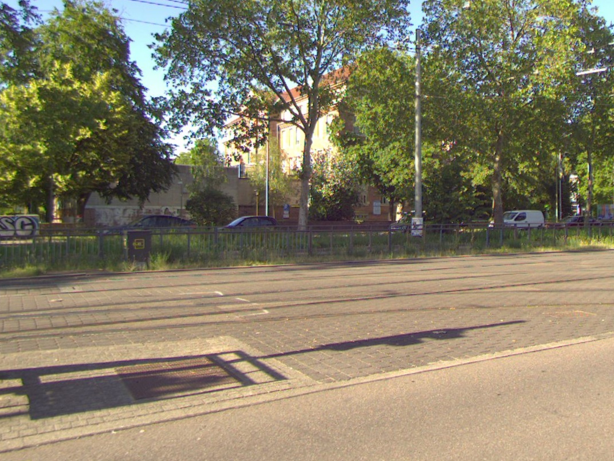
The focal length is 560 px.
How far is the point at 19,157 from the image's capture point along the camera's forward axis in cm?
3429

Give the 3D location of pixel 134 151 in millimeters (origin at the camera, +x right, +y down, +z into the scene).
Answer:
(-13726, -6115, 45577)

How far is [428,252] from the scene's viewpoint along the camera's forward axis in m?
16.5

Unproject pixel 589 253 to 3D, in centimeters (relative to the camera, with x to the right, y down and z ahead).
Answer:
(846, 67, 1651)

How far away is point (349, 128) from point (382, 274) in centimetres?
4786

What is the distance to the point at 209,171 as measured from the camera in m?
54.5

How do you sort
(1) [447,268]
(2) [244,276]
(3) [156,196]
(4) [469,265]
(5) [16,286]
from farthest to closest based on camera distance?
1. (3) [156,196]
2. (4) [469,265]
3. (1) [447,268]
4. (2) [244,276]
5. (5) [16,286]

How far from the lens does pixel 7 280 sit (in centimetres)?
1101

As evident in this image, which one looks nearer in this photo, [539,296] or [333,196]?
[539,296]

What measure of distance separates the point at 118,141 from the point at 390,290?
112ft

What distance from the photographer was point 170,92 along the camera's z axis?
27.6 meters

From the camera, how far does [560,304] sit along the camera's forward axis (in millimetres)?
7882

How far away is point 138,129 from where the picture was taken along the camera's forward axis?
42887mm

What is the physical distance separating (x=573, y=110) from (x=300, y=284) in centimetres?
4158

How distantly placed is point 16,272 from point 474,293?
8826 mm

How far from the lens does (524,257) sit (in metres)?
15.2

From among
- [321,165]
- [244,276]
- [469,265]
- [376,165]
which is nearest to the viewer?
[244,276]

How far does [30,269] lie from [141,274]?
7.47 ft

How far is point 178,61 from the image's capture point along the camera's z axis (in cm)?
2801

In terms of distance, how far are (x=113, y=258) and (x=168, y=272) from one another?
2147 millimetres

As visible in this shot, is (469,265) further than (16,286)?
Yes

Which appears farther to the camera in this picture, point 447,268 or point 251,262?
point 251,262

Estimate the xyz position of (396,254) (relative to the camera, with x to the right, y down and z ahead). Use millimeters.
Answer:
(2551, 640, 15973)
